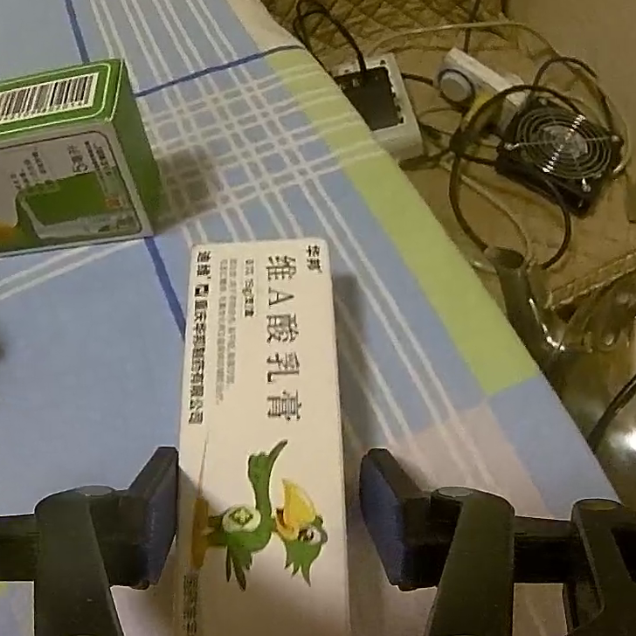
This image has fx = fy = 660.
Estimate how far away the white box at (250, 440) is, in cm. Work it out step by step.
Actual size ≈ 3.4 cm
Opposite edges: (179, 440), (342, 440)
Apparent size = 342 − 179 = 163 px
Depth = focal length × actual size ÷ apparent size = 660 × 3.4 ÷ 163 = 13.8 cm
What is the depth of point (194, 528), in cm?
12.4
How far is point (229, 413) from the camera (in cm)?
13.8
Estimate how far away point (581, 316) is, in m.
0.409
